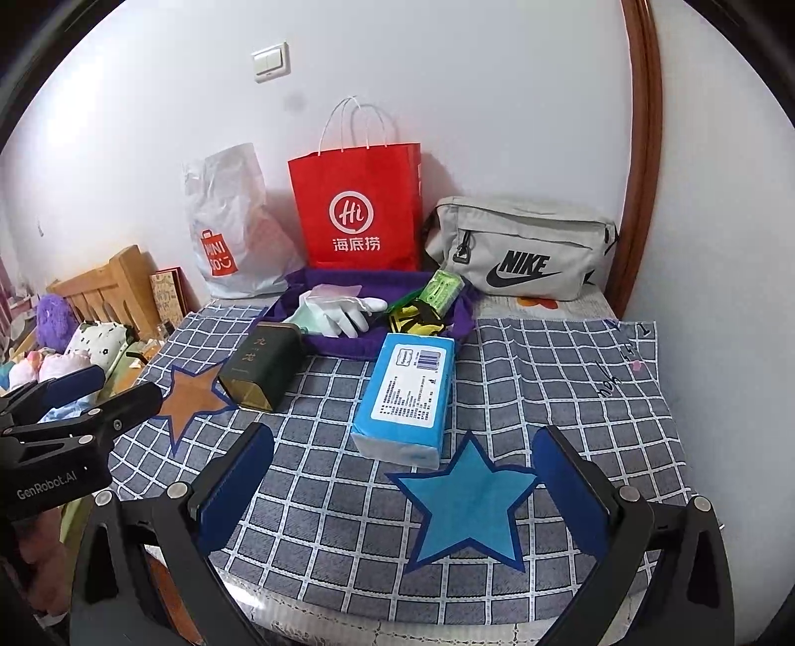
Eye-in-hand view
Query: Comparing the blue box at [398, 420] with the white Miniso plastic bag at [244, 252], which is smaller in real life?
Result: blue box
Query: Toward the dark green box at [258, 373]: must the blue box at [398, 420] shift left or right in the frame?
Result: left
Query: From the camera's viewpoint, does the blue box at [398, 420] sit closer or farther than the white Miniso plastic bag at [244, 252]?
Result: closer
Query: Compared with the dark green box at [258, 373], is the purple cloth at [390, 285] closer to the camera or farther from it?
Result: farther
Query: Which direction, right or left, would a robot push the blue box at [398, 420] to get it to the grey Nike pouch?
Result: right
